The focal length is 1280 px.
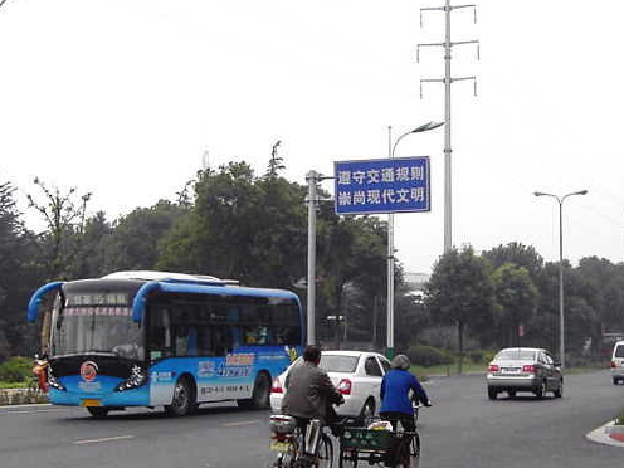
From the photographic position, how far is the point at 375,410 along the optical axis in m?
27.4

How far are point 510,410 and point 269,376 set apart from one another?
6353 millimetres

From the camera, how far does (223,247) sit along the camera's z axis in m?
69.2

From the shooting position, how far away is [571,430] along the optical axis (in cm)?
2551

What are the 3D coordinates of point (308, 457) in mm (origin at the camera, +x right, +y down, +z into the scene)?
(-36, 2678, 15341)

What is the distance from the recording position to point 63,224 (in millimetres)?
41222

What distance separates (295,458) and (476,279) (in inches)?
2362

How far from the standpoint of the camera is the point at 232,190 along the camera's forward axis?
68.4m

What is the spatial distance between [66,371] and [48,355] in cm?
89

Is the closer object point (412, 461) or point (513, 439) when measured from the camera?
point (412, 461)

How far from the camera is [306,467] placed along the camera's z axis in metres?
15.4

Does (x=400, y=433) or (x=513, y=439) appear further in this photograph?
(x=513, y=439)

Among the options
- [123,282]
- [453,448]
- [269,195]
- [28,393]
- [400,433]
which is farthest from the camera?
[269,195]

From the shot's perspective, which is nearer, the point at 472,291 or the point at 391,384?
the point at 391,384

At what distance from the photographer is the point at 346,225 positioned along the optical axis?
7079 cm

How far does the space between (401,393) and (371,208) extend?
73.0ft

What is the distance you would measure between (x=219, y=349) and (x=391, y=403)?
15743mm

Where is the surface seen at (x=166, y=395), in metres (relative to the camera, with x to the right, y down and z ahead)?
(-3.29, 3.67, 29.25)

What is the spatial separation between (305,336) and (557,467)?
19.3 m

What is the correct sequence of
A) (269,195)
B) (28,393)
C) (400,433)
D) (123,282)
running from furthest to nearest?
(269,195) > (28,393) > (123,282) > (400,433)

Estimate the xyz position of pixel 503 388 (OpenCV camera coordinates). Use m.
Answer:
(5.82, 4.68, 38.60)

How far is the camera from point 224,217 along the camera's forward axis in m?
68.7

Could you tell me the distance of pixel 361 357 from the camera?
88.6 feet
